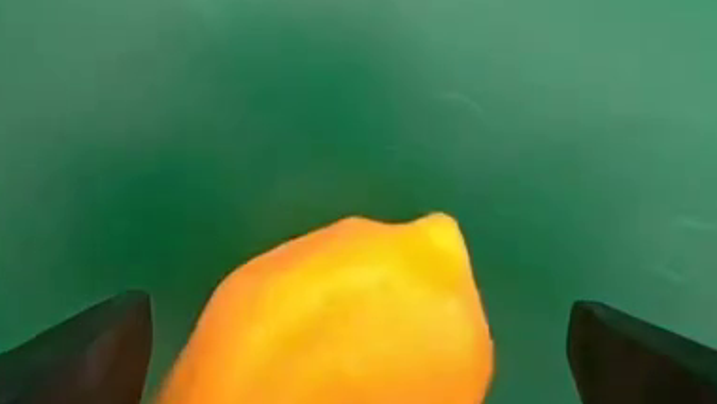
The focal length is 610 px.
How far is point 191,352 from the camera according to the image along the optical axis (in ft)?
0.292

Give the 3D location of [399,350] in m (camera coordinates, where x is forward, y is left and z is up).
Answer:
(0.085, -0.005, -0.021)

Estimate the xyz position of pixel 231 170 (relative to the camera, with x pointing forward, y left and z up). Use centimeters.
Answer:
(11.8, 2.5, 0.6)

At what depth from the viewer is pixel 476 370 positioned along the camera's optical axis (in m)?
0.091

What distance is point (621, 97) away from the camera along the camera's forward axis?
0.121 m

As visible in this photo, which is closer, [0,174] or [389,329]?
[389,329]

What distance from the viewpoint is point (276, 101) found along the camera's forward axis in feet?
0.380

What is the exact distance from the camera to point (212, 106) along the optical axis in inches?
4.54

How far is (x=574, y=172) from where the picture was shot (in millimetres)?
123

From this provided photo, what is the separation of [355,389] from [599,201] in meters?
0.068

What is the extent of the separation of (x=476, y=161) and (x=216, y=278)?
56 millimetres

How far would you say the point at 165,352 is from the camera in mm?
124

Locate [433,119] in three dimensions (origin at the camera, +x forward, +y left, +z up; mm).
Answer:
(119, -14, 16)

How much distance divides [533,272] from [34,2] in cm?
10.9

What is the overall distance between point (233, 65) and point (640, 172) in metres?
0.082

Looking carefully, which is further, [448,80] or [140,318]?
[448,80]

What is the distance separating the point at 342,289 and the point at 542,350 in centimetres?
6.3

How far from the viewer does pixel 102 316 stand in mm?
89

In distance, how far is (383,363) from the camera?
85mm
